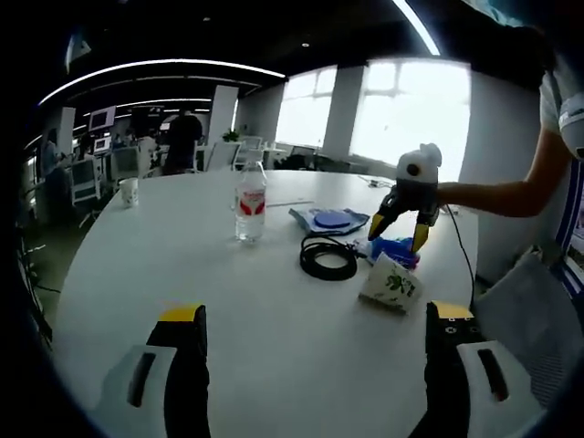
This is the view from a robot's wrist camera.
What's the distance to the blue flat pack at pixel (328, 220) from the camera position?
Options: 0.51 meters | 0.76 meters | 1.14 meters | 1.69 meters
0.51 meters
What distance is the spot at (382, 144) from the camera at?
Options: 5.75 meters | 3.81 meters | 2.52 meters | 8.69 meters
2.52 meters
Compare the depth of the spot at (202, 115) and the white round table at pixel (182, 274). Which is farther?
Options: the spot at (202, 115) | the white round table at pixel (182, 274)
the spot at (202, 115)
